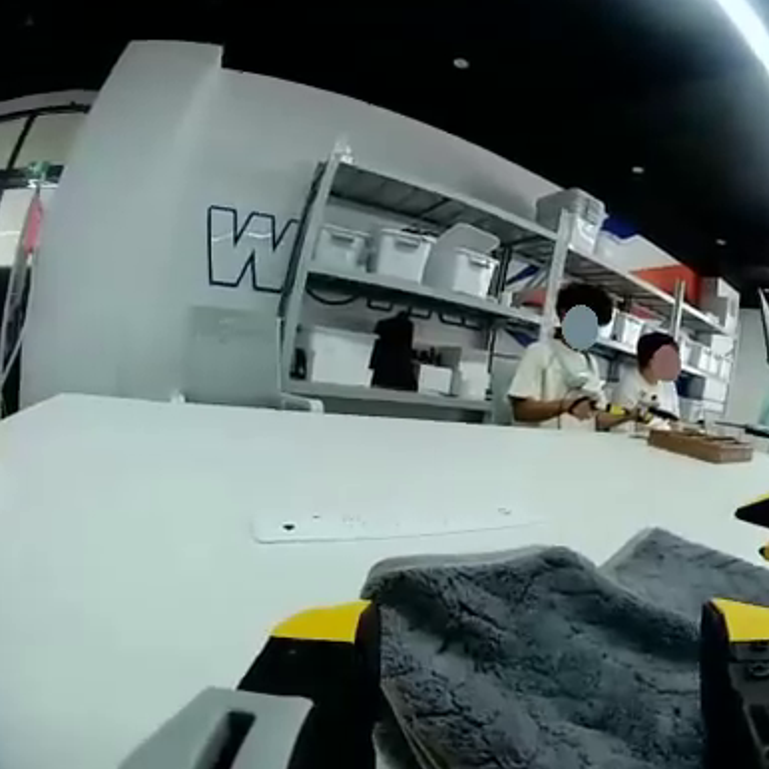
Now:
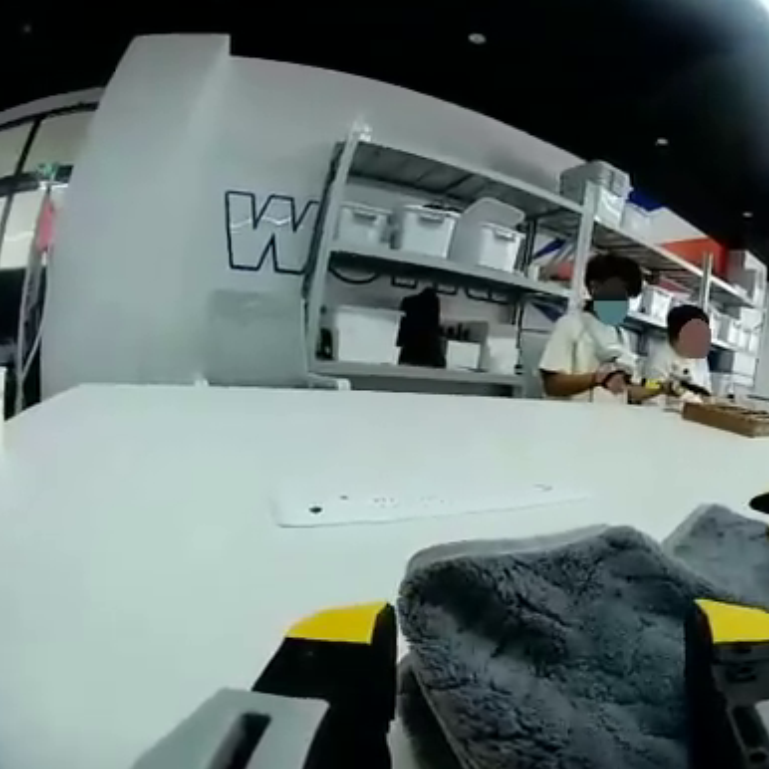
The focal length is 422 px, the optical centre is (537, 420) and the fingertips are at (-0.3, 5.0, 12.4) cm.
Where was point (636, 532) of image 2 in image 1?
[571, 553]
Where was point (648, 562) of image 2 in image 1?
[581, 579]
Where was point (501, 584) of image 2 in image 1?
[445, 592]
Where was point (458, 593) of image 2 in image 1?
[408, 598]
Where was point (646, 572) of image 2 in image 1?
[579, 588]
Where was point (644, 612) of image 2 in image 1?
[575, 621]
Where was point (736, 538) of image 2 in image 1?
[675, 560]
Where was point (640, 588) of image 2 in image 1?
[573, 601]
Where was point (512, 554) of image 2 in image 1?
[457, 567]
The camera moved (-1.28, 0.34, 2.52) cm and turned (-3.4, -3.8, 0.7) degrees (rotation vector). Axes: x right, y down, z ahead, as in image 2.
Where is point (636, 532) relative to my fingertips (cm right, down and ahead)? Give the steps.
Same point in image 1: (571, 553)
Lens distortion: too large to triangulate
Estimated depth ≈ 17.8 cm
Right of the camera ≈ 4.4 cm
Down from the camera ≈ 4.9 cm
Offset = (right, down, depth) − fingertips = (4.4, 4.9, 17.8) − (-0.3, 5.0, 12.4) = (4.7, -0.1, 5.4) cm
Between the fingers? no
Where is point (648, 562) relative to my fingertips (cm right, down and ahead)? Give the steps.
Same point in image 1: (581, 579)
Lens distortion: too large to triangulate
Estimated depth ≈ 16.3 cm
Right of the camera ≈ 4.6 cm
Down from the camera ≈ 5.9 cm
Offset = (right, down, depth) − fingertips = (4.6, 5.9, 16.3) − (-0.3, 5.0, 12.4) = (4.9, 0.9, 3.9) cm
Between the fingers? no
